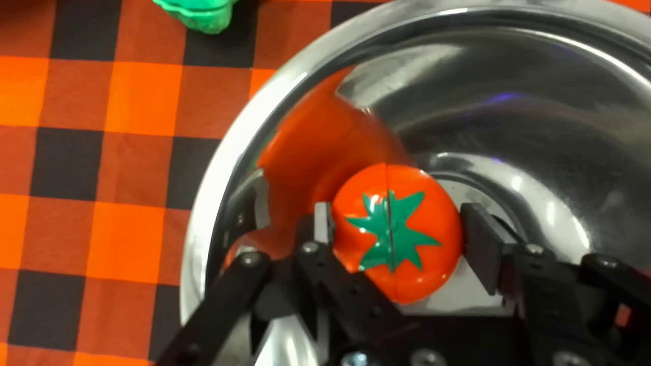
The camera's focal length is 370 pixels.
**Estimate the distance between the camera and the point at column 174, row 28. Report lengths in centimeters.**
21.1

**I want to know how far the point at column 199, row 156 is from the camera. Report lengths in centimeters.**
20.5

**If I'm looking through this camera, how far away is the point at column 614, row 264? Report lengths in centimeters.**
11.5

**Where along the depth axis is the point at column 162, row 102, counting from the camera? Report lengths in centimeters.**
20.9

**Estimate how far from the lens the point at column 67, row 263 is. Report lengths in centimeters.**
20.8

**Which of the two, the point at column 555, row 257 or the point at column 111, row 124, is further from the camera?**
point at column 111, row 124

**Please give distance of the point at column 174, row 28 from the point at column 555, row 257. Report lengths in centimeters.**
21.5

